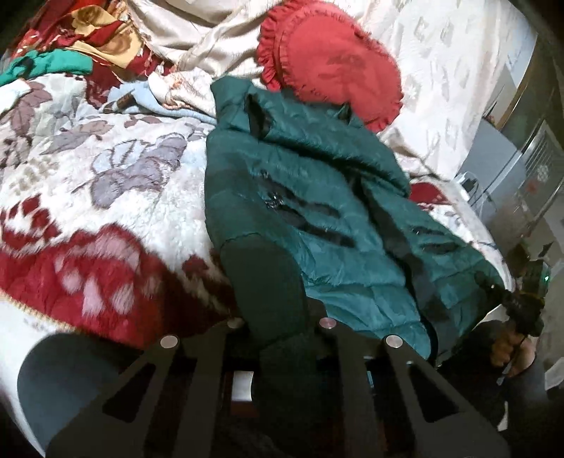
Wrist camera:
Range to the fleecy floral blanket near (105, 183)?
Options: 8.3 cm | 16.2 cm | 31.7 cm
16.2 cm

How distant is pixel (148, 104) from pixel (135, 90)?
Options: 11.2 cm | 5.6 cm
5.6 cm

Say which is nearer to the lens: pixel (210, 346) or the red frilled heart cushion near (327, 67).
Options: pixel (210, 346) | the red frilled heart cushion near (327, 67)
pixel (210, 346)

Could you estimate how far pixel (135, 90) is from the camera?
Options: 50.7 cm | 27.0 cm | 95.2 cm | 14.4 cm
27.0 cm

